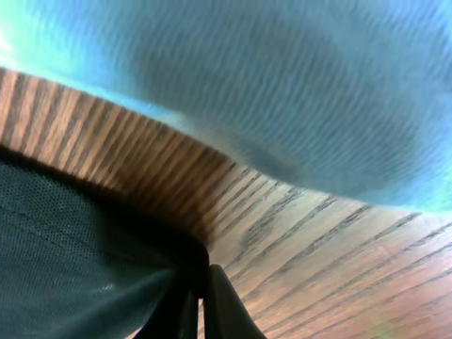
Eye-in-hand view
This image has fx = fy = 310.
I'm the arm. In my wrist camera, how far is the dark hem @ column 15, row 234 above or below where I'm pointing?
Up: 0.4 in.
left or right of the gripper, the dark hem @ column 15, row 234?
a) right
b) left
b) left
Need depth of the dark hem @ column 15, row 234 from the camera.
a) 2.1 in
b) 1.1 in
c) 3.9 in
c) 3.9 in
